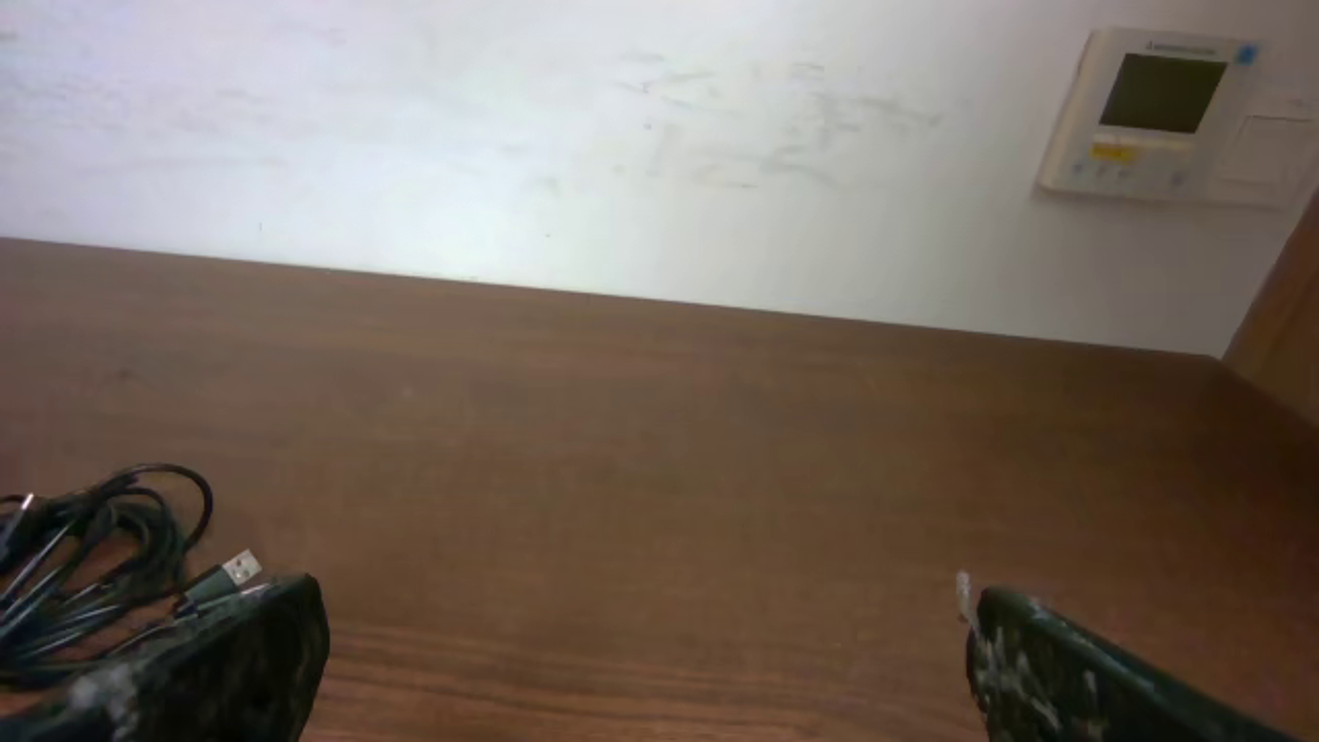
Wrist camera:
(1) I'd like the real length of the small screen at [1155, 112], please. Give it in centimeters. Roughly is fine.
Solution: ~8 cm
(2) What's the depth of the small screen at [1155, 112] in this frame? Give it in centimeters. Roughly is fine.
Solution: ~54 cm
